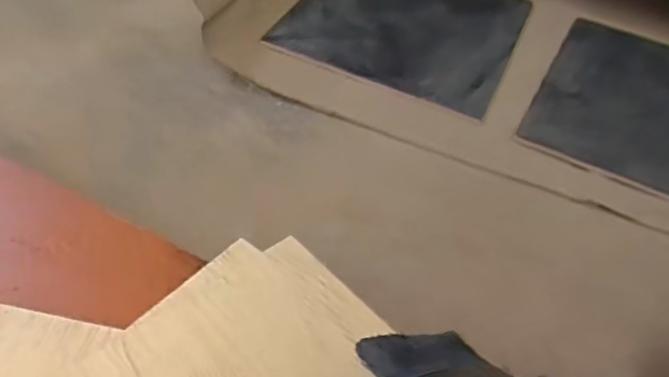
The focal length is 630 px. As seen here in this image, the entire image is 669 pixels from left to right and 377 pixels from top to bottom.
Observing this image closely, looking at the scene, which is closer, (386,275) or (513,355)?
(513,355)

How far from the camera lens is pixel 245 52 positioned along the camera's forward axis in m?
1.139

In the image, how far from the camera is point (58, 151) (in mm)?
943

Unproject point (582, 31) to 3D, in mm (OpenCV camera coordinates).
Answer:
(502, -319, 1315)

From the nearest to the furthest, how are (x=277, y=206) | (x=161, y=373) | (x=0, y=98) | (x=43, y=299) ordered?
(x=161, y=373) < (x=43, y=299) < (x=277, y=206) < (x=0, y=98)

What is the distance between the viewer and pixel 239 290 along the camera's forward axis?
0.682 m

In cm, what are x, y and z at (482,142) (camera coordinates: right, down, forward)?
(25.2, -7.8, 110.0)

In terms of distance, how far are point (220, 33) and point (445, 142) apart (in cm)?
44.3

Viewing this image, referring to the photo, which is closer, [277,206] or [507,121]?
[277,206]

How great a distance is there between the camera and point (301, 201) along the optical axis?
95.5 cm

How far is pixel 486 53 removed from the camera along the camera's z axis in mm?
1272

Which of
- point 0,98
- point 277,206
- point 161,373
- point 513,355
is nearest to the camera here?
point 161,373

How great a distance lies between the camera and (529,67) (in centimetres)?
125.7

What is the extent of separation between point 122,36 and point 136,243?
27.06 inches

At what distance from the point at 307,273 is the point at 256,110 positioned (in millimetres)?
461

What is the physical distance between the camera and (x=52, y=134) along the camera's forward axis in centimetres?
97.3

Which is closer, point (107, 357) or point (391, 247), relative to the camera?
point (107, 357)

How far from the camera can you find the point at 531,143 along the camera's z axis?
3.577 feet

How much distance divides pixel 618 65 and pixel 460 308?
62.6 centimetres

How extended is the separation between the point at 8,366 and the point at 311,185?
493 millimetres

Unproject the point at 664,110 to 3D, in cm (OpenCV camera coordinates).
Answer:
(58.0, -13.8, 114.8)

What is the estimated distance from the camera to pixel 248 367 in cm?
61.6

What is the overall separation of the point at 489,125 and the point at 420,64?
7.57 inches
